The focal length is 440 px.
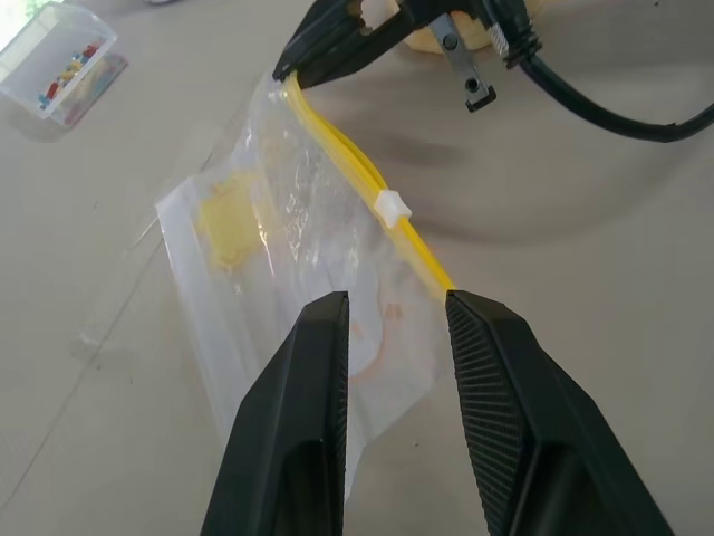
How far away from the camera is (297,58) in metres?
0.21

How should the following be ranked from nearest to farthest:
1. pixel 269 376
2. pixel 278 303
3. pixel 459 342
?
pixel 269 376 < pixel 459 342 < pixel 278 303

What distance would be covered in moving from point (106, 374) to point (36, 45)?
34.3cm

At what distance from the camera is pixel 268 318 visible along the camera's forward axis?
0.22 metres

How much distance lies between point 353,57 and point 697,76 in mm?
146

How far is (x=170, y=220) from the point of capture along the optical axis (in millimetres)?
269

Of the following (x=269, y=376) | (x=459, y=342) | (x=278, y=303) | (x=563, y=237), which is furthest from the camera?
(x=278, y=303)

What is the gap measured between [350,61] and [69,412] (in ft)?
0.78

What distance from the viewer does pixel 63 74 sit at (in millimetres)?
372

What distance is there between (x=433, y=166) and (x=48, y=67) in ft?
1.23

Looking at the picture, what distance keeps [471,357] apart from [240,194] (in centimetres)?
20.4

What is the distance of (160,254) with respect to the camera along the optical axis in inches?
10.26

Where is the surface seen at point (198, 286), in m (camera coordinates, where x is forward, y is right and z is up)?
(0.240, -0.087, -0.007)

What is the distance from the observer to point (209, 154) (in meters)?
0.28

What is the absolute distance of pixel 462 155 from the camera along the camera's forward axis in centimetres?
21.0

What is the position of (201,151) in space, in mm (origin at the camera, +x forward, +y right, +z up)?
(284, -101, 79)

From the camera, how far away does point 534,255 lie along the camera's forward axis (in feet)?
0.58

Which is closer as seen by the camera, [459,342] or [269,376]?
[269,376]

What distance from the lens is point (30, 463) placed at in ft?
0.77

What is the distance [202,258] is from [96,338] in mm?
80

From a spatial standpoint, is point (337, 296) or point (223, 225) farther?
point (223, 225)

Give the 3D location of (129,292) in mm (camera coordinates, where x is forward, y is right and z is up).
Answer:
(258, -134, -11)
